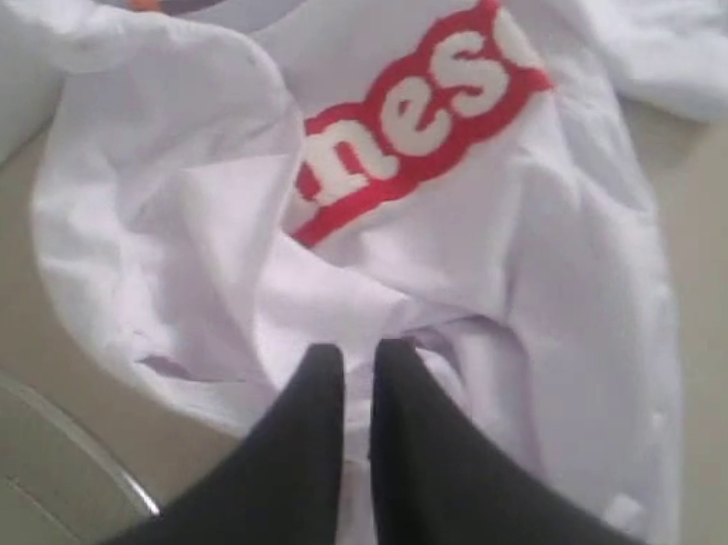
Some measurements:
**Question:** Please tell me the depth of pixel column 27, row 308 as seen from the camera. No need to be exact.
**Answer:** 0.36 metres

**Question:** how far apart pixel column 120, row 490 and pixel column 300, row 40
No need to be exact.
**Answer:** 0.25 metres

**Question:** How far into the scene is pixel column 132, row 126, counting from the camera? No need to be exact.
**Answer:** 0.35 metres

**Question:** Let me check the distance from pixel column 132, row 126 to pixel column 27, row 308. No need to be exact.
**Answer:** 0.11 metres

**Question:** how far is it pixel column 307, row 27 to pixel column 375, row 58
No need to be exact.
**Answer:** 0.04 metres

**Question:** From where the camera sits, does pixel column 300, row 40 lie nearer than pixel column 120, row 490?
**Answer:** no

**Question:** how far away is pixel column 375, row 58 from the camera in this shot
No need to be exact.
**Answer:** 0.38 metres

